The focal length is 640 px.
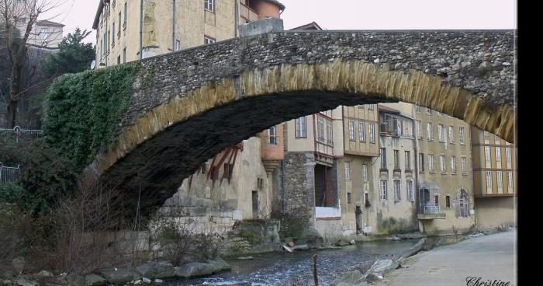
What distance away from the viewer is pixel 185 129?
15266mm

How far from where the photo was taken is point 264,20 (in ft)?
44.0

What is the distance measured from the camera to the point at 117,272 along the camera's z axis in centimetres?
1614

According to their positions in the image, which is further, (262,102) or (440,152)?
(440,152)

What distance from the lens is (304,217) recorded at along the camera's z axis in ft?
113

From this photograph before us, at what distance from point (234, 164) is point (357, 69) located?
1730 centimetres

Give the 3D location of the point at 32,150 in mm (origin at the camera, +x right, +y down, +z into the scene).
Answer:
(-5956, 183, 15984)

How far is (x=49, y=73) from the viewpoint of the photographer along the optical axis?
34.3m

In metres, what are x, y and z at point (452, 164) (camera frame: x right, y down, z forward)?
(14.67, 1.73, 52.03)

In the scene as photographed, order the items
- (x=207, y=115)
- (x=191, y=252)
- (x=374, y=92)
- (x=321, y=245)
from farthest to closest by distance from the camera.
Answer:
(x=321, y=245), (x=191, y=252), (x=207, y=115), (x=374, y=92)

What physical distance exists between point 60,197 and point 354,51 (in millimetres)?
8379

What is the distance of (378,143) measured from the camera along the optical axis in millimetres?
44406

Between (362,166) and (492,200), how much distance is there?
17.0 m

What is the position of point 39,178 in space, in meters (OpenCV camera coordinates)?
(-5.68, 0.87, 15.74)

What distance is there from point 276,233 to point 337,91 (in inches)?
696

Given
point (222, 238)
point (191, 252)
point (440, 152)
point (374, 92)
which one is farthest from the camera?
point (440, 152)

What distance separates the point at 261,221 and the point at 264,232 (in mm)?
536

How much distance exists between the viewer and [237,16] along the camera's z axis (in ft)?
94.3

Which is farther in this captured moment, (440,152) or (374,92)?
(440,152)

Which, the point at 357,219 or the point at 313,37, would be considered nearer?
the point at 313,37

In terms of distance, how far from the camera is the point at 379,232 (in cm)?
4334

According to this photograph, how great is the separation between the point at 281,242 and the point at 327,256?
12.3 ft

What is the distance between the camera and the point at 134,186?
1795cm
